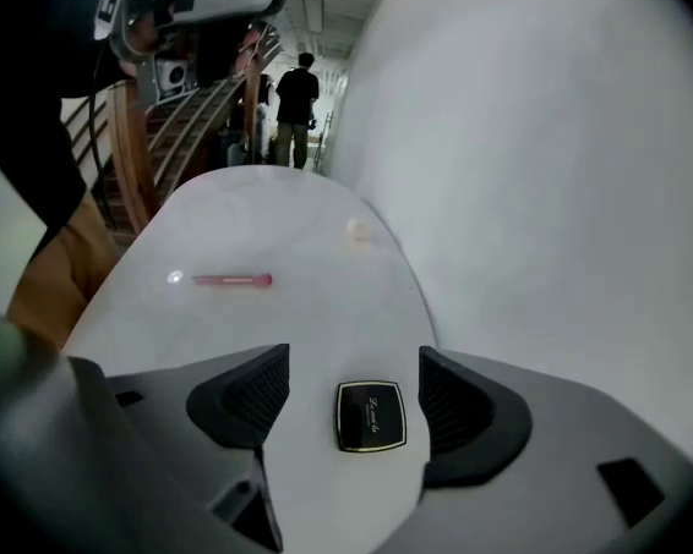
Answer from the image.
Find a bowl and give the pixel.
no bowl in this image

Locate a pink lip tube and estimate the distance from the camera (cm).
234,280, 23.6 centimeters

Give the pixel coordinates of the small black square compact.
371,417

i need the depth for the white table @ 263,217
36.5 centimeters

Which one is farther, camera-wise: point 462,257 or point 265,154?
point 265,154

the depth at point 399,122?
40.9 centimeters

